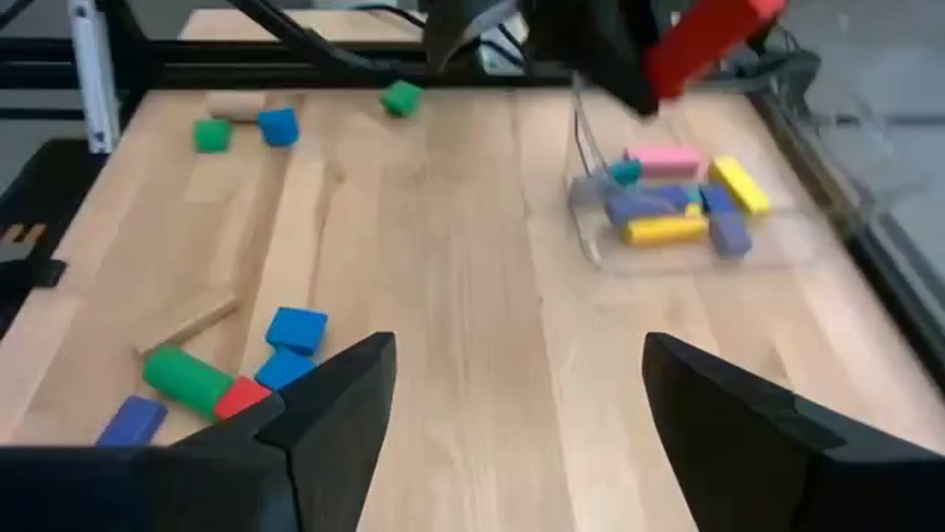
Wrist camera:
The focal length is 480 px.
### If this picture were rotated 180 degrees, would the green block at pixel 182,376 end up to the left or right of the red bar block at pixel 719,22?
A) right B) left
A

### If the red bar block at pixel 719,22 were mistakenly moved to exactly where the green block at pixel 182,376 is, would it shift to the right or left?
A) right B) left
B

